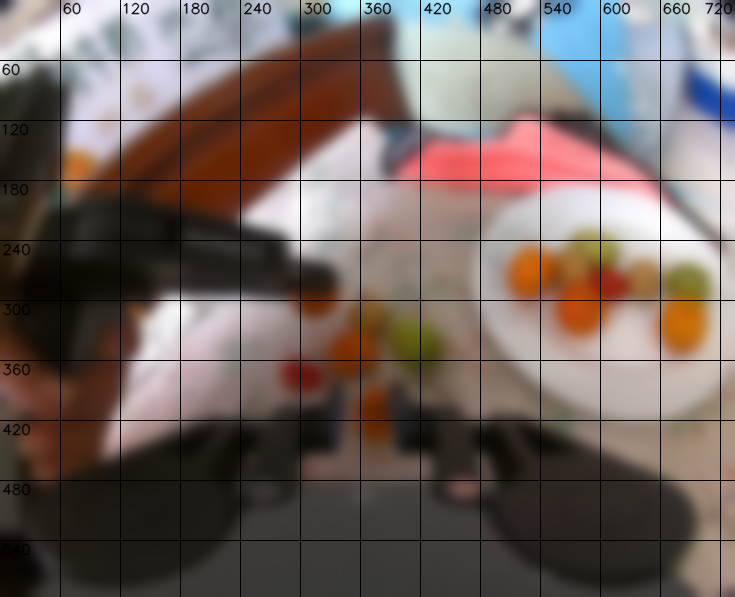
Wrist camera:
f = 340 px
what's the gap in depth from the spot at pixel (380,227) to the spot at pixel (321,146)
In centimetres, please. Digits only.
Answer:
8.1
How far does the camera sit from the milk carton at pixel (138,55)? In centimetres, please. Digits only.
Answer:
22.3
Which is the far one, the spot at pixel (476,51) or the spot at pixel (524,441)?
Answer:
spot at pixel (476,51)
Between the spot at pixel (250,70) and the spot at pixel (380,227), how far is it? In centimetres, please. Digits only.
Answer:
21.7
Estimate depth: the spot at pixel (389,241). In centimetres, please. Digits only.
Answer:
29.0
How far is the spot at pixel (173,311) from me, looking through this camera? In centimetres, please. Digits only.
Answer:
32.3
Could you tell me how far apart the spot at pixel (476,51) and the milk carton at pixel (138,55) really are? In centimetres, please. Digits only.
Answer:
37.4
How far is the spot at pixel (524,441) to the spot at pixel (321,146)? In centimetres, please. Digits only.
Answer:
40.3
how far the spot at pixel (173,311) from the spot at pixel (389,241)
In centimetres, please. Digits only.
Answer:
23.2
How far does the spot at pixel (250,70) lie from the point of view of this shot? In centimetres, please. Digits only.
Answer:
27.5
